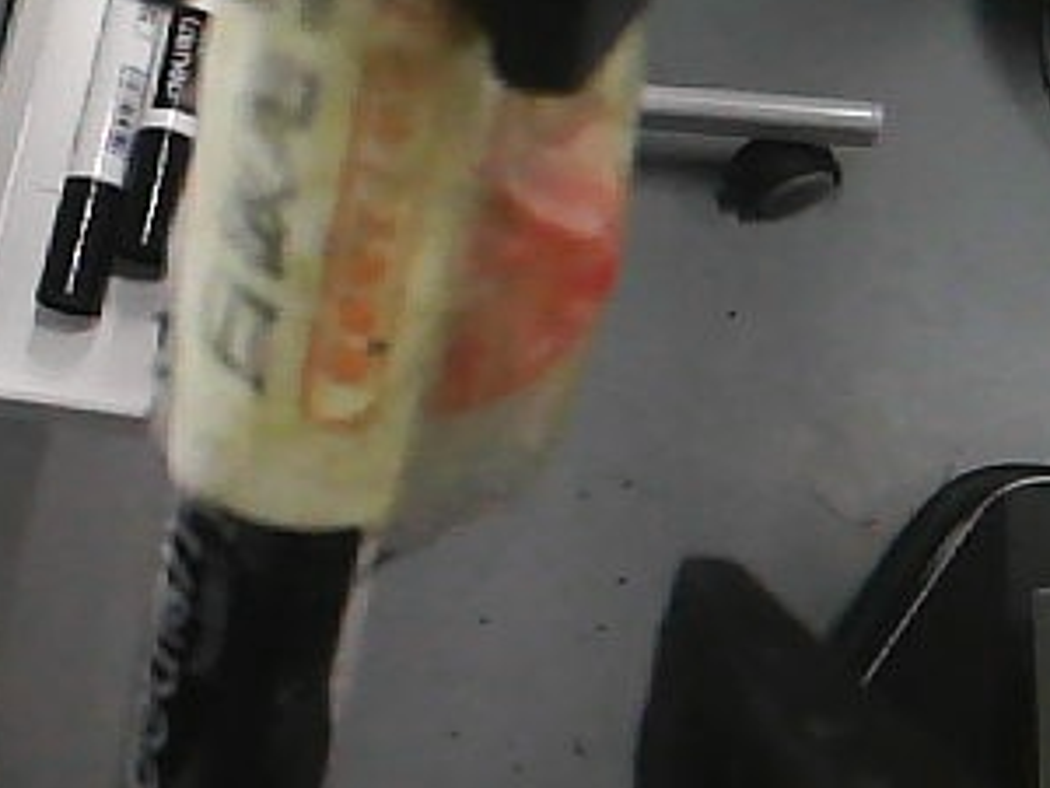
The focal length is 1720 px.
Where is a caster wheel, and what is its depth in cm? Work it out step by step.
Pixel: (775, 166)
Opposite edges: (722, 180), (841, 180)
Span in the image = 841 - 722 = 119 px
Actual span ≈ 7.3 cm
Depth = focal length · actual span / span in the image = 1720 · 7.3 / 119 = 105.5 cm
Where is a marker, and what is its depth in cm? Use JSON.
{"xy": [246, 716], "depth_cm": 11.1}
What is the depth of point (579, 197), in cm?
10.8
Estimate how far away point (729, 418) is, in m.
1.068
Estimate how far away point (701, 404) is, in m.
1.073
